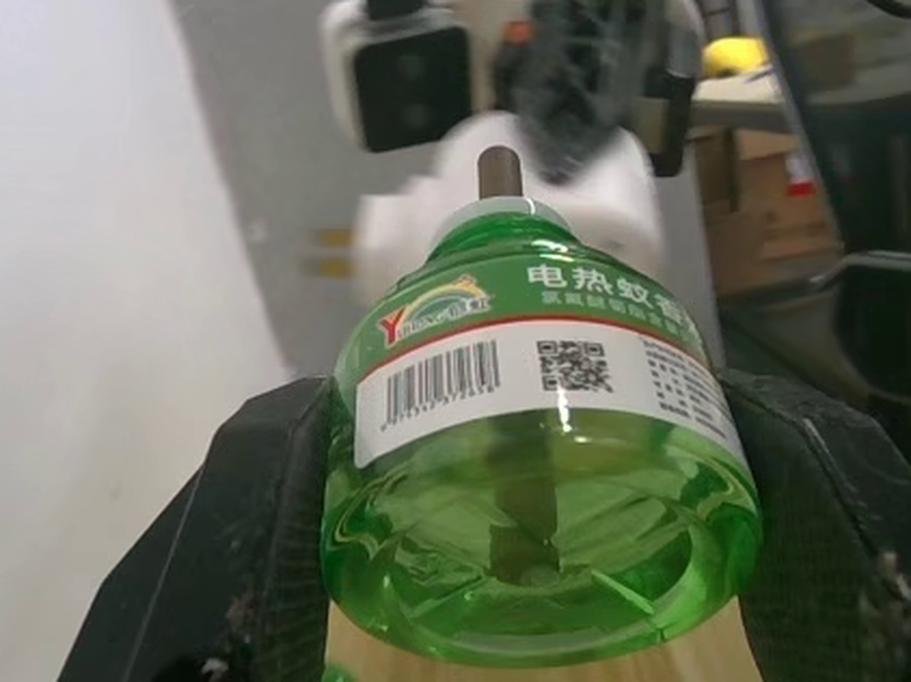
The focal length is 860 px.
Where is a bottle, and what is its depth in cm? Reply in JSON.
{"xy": [504, 493], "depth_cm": 7.4}
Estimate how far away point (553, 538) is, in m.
0.08
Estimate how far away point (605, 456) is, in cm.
7.1
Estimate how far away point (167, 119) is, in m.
0.57
